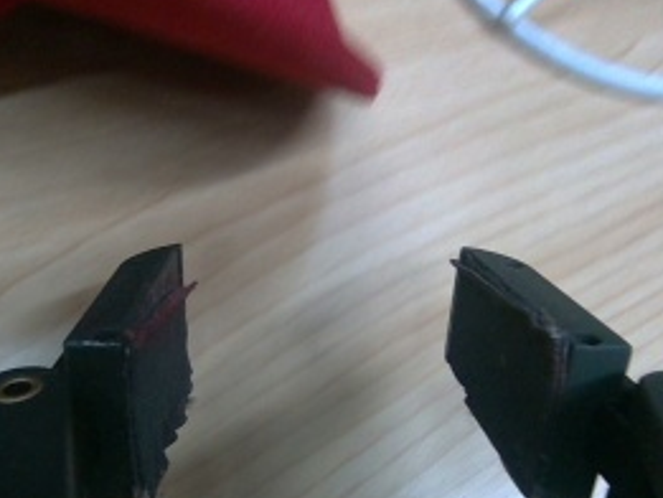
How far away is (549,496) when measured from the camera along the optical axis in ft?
0.257

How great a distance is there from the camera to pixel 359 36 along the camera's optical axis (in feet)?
0.565

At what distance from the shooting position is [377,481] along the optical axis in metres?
0.117

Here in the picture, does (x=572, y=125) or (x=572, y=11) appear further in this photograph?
(x=572, y=11)

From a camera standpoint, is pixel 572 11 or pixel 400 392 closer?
pixel 400 392

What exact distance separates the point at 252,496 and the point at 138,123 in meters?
0.097

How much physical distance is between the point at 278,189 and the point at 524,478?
89 mm

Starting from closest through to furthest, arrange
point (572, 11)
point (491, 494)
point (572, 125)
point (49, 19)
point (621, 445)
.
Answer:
point (621, 445), point (491, 494), point (49, 19), point (572, 125), point (572, 11)

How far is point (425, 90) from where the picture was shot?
168 mm

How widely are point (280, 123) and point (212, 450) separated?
8.7 cm

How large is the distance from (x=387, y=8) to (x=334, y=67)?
2.60 inches

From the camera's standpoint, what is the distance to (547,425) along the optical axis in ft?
0.250

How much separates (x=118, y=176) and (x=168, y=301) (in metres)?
0.063

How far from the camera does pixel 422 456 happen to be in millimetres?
122

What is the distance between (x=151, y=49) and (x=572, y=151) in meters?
0.125

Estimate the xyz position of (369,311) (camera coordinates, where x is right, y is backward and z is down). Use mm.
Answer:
(9, -134, 15)

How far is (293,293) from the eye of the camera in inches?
5.17

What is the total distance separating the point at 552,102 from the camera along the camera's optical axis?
177 mm

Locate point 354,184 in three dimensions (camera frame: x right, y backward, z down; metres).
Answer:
(0.006, -0.148, -0.017)

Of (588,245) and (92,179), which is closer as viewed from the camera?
(92,179)

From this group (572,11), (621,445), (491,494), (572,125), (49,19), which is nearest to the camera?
(621,445)

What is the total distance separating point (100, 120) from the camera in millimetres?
140

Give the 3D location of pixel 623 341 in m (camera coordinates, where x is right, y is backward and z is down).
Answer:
(0.037, -0.074, 0.012)
